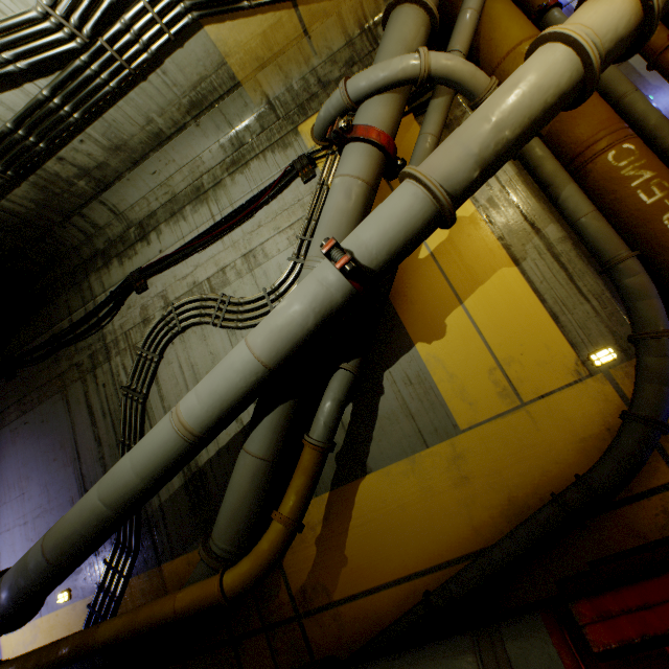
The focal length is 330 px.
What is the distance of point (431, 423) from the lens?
140 inches

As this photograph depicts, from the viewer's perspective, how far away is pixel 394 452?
362 centimetres

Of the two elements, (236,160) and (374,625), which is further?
(236,160)

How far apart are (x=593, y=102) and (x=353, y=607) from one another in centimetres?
567

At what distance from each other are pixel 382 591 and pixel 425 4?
613 centimetres

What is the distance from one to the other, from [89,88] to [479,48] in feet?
14.7

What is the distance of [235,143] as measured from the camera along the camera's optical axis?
16.3 ft

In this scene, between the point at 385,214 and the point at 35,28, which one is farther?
the point at 35,28

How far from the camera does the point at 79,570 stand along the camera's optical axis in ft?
15.3

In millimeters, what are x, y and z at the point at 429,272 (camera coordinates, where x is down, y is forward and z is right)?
(-707, 3801, 1075)

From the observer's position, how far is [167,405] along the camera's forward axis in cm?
464

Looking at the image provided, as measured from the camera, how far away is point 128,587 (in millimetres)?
4391

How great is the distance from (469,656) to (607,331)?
2.93 metres

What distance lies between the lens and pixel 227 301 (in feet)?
14.7

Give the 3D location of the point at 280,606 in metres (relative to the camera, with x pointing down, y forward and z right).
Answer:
(3.05, 3.74, -0.60)

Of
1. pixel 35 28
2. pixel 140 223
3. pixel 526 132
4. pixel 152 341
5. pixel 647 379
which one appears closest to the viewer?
pixel 526 132

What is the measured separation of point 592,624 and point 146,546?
4785 mm

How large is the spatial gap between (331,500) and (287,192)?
3.92 m

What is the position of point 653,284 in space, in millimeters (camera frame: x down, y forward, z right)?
(-437, 2945, 2812)

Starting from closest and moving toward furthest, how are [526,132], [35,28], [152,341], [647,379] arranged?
[526,132] < [647,379] < [35,28] < [152,341]

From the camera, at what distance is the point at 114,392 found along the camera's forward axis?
498cm

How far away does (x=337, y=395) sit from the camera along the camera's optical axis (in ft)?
10.6

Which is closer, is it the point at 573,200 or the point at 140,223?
the point at 573,200
